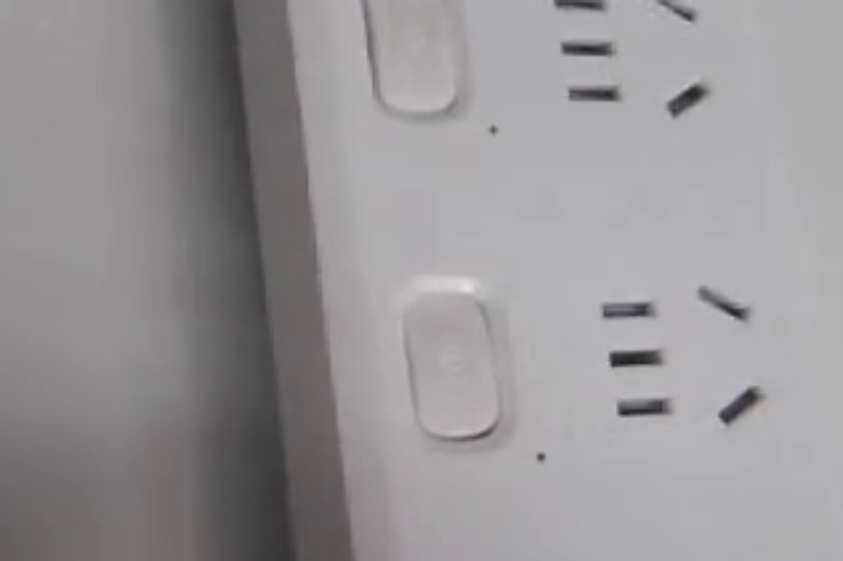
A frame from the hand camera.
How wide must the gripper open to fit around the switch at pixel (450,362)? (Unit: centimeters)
1.2
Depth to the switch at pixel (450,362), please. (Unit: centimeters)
16.0
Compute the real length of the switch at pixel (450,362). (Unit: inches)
0.7
